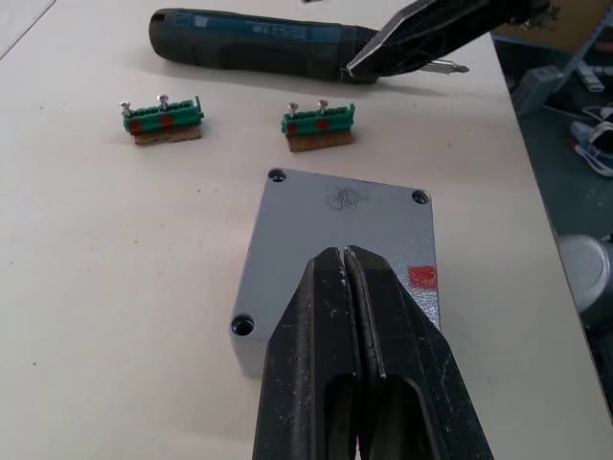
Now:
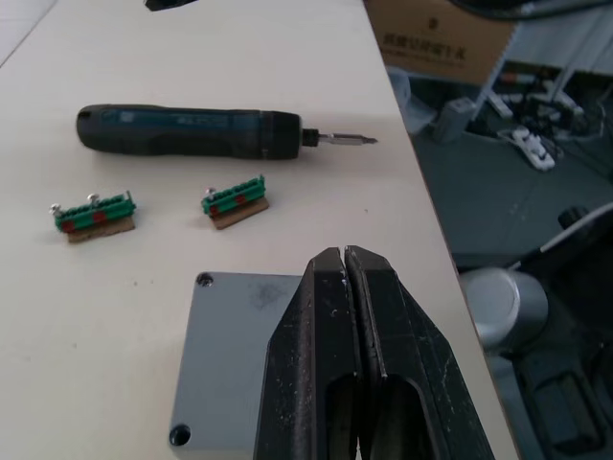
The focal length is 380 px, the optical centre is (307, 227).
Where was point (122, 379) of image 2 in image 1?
[180, 280]
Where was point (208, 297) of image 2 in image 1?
[280, 195]
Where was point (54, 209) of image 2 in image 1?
[123, 106]
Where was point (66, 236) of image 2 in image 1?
[133, 138]
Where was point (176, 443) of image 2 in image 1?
[238, 332]
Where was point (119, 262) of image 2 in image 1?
[183, 168]
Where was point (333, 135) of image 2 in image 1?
hidden
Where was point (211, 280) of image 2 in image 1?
[283, 177]
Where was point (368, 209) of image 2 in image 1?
[451, 144]
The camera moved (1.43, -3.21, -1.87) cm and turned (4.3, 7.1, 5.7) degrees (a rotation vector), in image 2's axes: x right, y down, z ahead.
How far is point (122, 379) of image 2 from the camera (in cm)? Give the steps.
Match in image 1: (180, 280)
Lens distortion: small
With the camera's turn undone = (180, 280) rotated by (-4.3, -7.1, -5.7) degrees = (131, 329)
Disparity in y = 329 - 379 = -50 px
Pixels from centre = 329 - 227 = 102 px
Depth = (focal length × move down - pixels from centre × move ahead) / disparity = (380 × (-3.21) - 102 × (-1.87)) / (-50) = (-1219.8 - (-190.74)) / (-50) = -1029.06 / (-50) = 20.6 cm
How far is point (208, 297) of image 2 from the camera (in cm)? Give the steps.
Match in image 1: (280, 195)
Lens distortion: small
With the camera's turn undone = (280, 195) rotated by (-4.3, -7.1, -5.7) degrees = (231, 229)
Disparity in y = 229 - 297 = -68 px
Pixels from centre = 229 - 227 = 2 px
Depth = (focal length × move down - pixels from centre × move ahead) / disparity = (380 × (-3.21) - 2 × (-1.87)) / (-68) = (-1219.8 - (-3.74)) / (-68) = -1216.06 / (-68) = 17.9 cm
